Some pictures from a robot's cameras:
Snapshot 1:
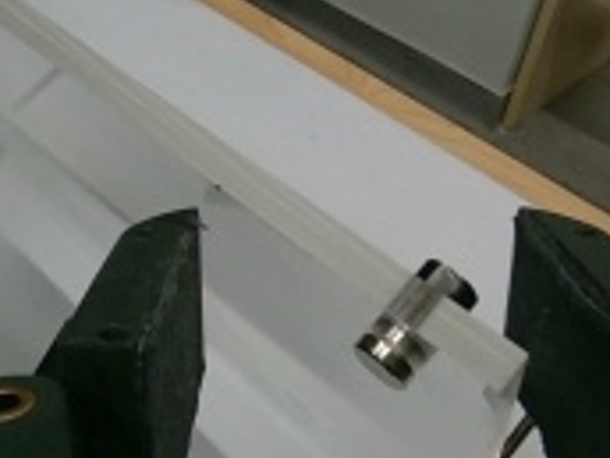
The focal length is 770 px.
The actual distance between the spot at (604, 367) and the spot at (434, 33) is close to 1632mm.
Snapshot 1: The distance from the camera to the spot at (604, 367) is 78mm.
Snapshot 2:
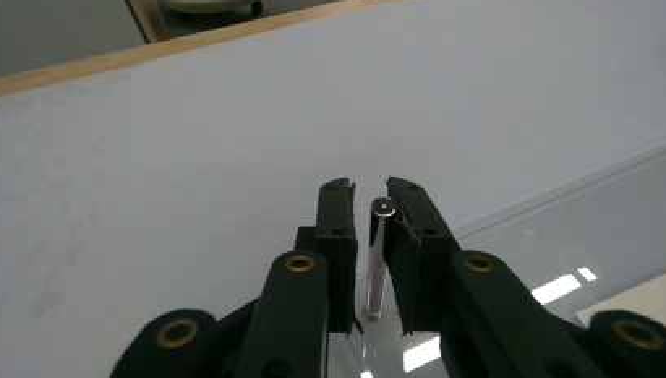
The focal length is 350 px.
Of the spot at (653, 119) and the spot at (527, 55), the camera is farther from the spot at (527, 55).
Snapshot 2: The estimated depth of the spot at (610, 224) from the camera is 157mm.
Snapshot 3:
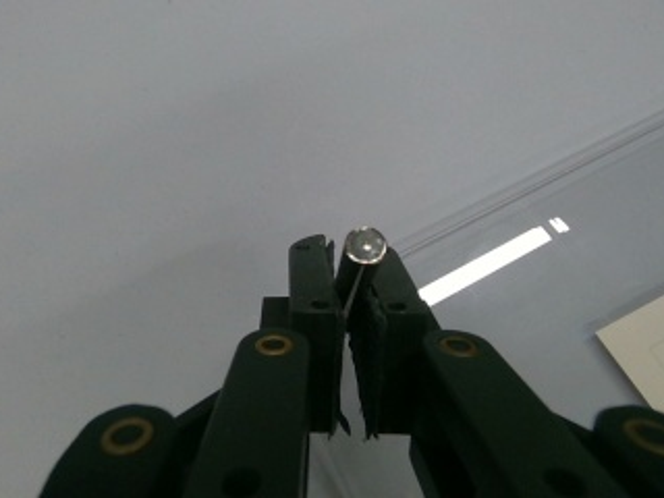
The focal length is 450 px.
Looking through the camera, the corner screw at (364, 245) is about 88mm away.
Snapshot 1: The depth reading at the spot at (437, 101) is 1667mm.
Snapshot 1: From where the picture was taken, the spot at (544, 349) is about 91mm away.
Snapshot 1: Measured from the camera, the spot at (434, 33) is 1634mm away.
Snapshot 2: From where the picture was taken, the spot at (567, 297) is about 137mm away.
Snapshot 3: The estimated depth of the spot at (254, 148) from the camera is 206mm.
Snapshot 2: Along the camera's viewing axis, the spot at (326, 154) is 195mm out.
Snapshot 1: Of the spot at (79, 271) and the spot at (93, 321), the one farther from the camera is the spot at (79, 271).
